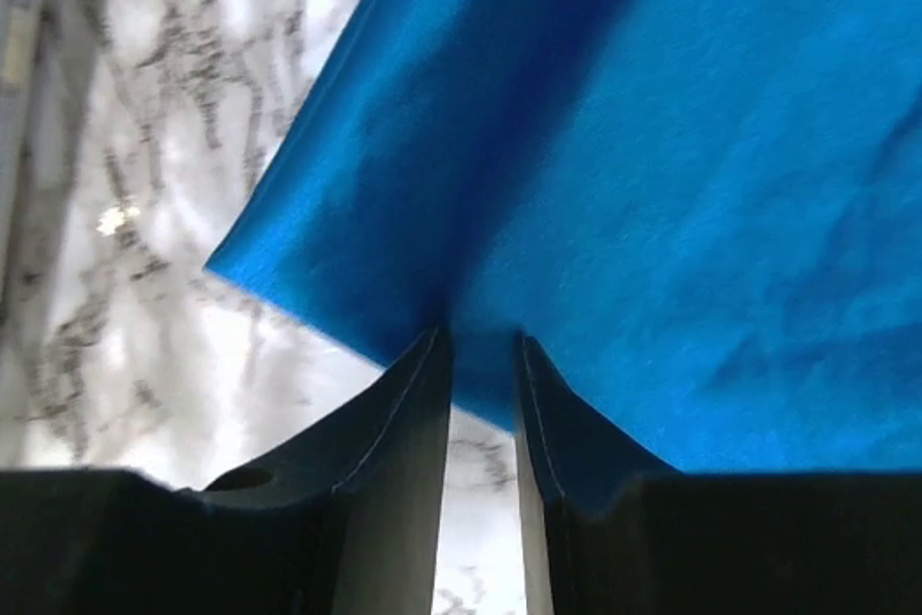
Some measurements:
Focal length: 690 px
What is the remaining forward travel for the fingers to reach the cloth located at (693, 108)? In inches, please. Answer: 0.8 in
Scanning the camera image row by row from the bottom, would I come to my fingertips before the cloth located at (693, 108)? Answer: yes
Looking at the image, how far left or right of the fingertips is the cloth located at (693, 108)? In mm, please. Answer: right: 41 mm
